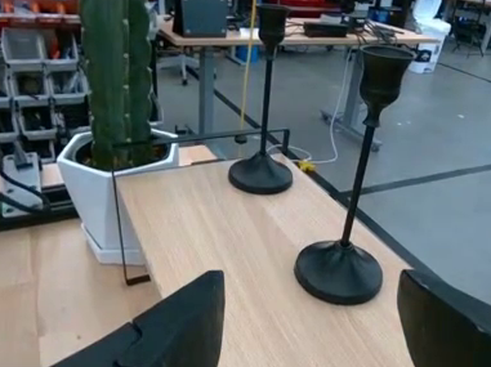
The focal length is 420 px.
[request] Which way is the candle stick holder at pixel 336,268 from the gripper, left or right? Tell me briefly.
[reply] Pretty sure it's right.
[request] What forward distance along the tool axis separates the fingertips from the candle stick holder at pixel 336,268? Tell me briefly.
[reply] Looks like 18.2 cm.
